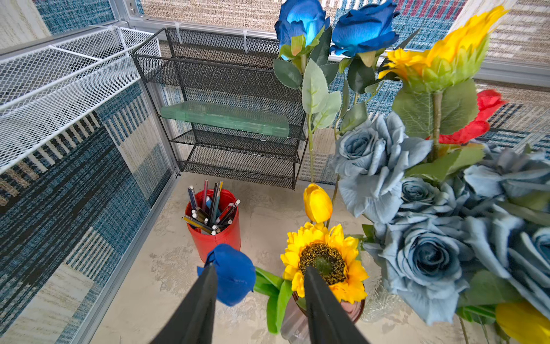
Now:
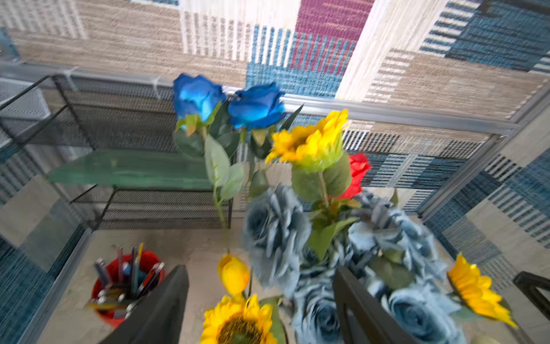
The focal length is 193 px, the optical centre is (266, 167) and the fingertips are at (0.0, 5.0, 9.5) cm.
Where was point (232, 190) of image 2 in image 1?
[326, 120]
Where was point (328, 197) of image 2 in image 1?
[439, 135]
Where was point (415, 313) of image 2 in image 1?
out of view
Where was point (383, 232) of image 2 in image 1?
[519, 173]
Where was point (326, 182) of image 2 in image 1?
[442, 113]
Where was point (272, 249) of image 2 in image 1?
[378, 166]
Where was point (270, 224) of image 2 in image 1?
[379, 141]
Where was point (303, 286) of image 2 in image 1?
[403, 216]
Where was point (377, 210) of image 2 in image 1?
[508, 156]
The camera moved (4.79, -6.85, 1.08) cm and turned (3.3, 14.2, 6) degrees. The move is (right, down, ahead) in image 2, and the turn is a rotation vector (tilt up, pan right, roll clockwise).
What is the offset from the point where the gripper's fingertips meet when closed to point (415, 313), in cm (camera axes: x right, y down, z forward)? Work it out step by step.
In image 1: out of view, so can't triangulate
Estimated depth ~ 15.8 cm
Right of the camera ~ 12.3 cm
Down from the camera ~ 11.3 cm
Offset = (right, down, depth) - fingertips = (12.3, 11.3, 15.8) - (0.0, 5.0, 9.5) = (12.3, 6.3, 6.3) cm
Is that point where the fingertips would close? no
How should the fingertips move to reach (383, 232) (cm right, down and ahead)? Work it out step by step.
In image 1: (519, 173)
Lens distortion: small
With the camera's turn undone = (519, 173) rotated by (-3.3, -14.2, -6) degrees = (419, 163)
Shift in y = 163 - 232 = -69 px
Pixels from centre = 163 - 167 = -4 px
Depth = (focal length * move down - pixels from centre * move ahead) / shift = (193 * (-6.85) - (-4) * 1.08) / (-69) = (-1322.05 - (-4.32)) / (-69) = -1317.73 / (-69) = 19.1 cm
Right of the camera ~ 11.7 cm
Down from the camera ~ 6.1 cm
Offset = (right, down, depth) - fingertips = (11.7, 6.1, 19.1) - (0.0, 5.0, 9.5) = (11.7, 1.1, 9.6) cm
Is that point where the fingertips would close? no
